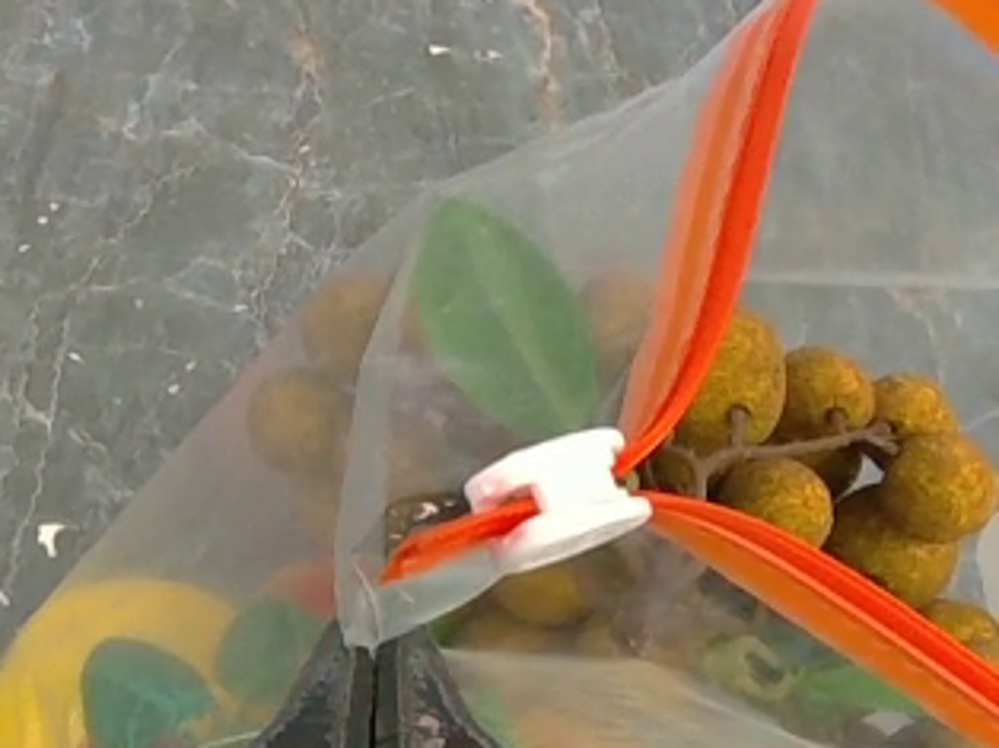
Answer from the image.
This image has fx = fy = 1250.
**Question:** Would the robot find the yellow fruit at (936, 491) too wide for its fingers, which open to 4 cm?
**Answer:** No

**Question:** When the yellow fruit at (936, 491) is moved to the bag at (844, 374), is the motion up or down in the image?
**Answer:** Up

